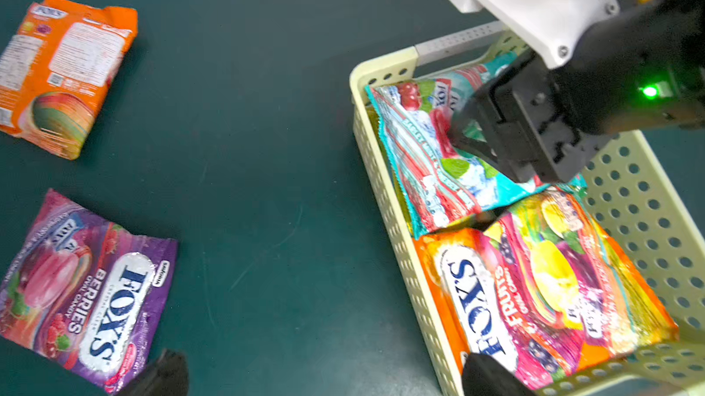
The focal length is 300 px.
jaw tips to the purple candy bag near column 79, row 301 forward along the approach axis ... 13.0 centimeters.
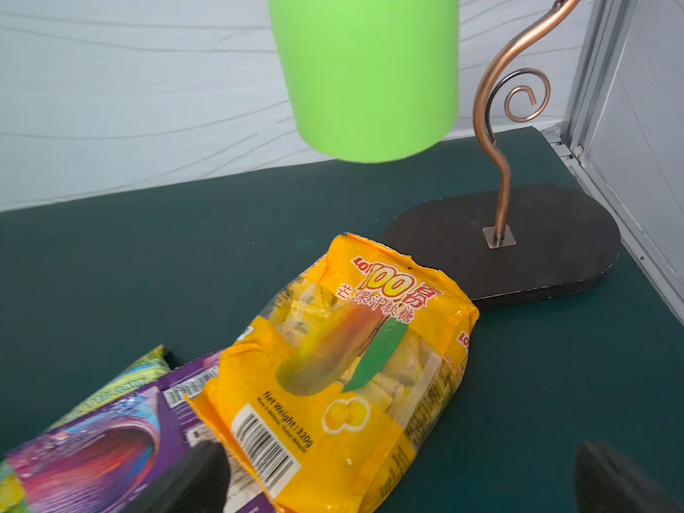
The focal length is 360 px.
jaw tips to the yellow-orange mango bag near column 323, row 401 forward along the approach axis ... 10.4 centimeters.
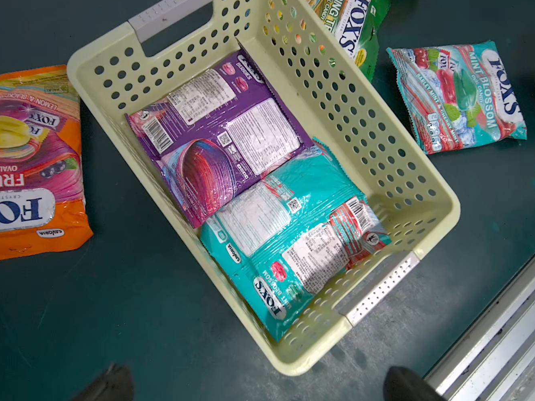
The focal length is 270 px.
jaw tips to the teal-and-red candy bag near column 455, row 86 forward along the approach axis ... 30.3 centimeters.
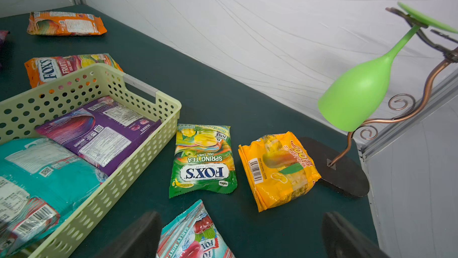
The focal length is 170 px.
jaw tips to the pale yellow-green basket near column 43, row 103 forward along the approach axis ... 21.1 centimeters.
